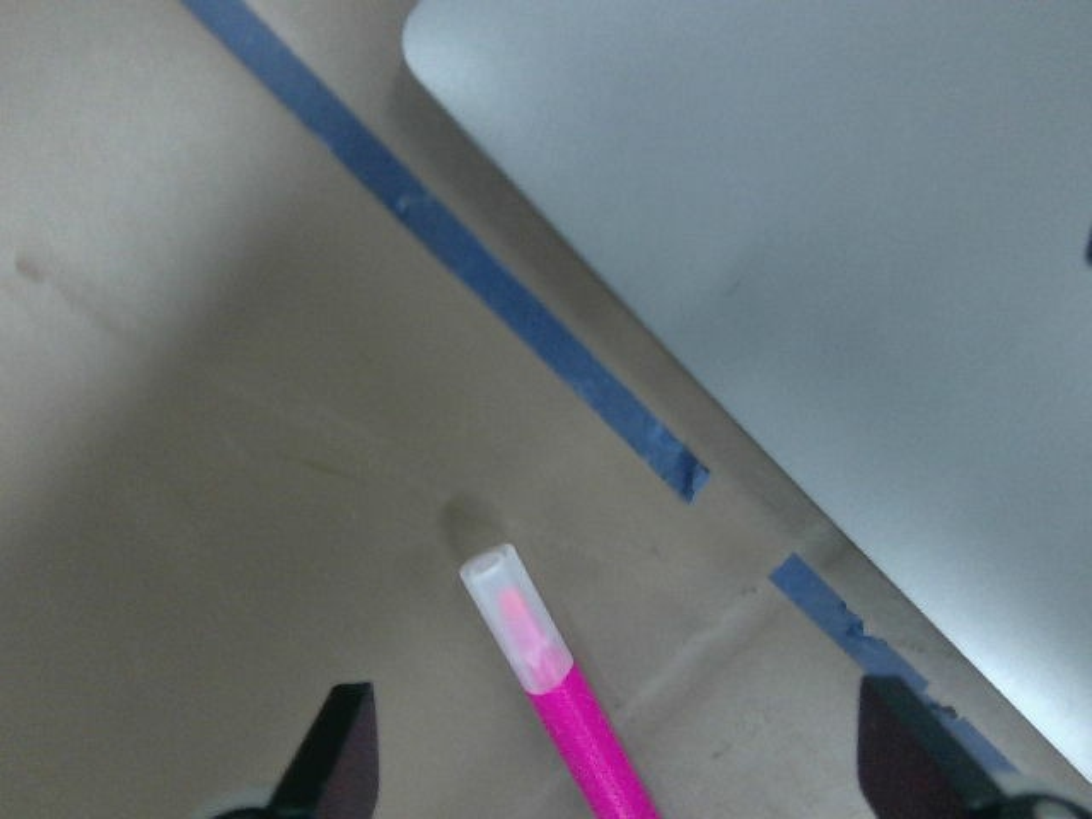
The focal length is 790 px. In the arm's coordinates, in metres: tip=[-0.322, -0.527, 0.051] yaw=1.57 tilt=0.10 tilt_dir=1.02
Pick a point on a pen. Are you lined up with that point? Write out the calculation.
Pen: pixel (557, 690)
Where the gripper would land: (580, 594)
Offset right in the image ≈ -0.008 m
Offset up in the image ≈ -0.021 m
Image right, in the arm's axes = (cos(yaw), sin(yaw)) = (cos(1.57), sin(1.57)) = (0.001, 1.000)
Image up, in the arm's axes = (-sin(yaw), cos(yaw)) = (-1.000, 0.001)
Move = offset right × image right + offset up × image up = -0.008 × (0.001, 1.000) + (-0.021) × (-1.000, 0.001) = (0.021, -0.008) m
New position = tip + move = (-0.322, -0.527) + (0.021, -0.008) = (-0.301, -0.535) m
Length of the move = √(0.021² + (-0.008)²) = 0.022 m
Lined up (within 0.02 m)? 0.022 ≥ 0.02, so no
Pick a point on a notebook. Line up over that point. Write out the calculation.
Notebook: pixel (855, 258)
Where the gripper would land: (580, 594)
Offset right in the image ≈ 0.066 m
Offset up in the image ≈ 0.086 m
Image right, in the arm's axes = (cos(yaw), sin(yaw)) = (cos(1.57), sin(1.57)) = (0.001, 1.000)
Image up, in the arm's axes = (-sin(yaw), cos(yaw)) = (-1.000, 0.001)
Move = offset right × image right + offset up × image up = 0.066 × (0.001, 1.000) + 0.086 × (-1.000, 0.001) = (-0.086, 0.066) m
New position = tip + move = (-0.322, -0.527) + (-0.086, 0.066) = (-0.408, -0.461) m
Length of the move = √((-0.086)² + 0.066²) = 0.108 m
Already lined up (within 0.02 m)? 0.108 ≥ 0.02, so no
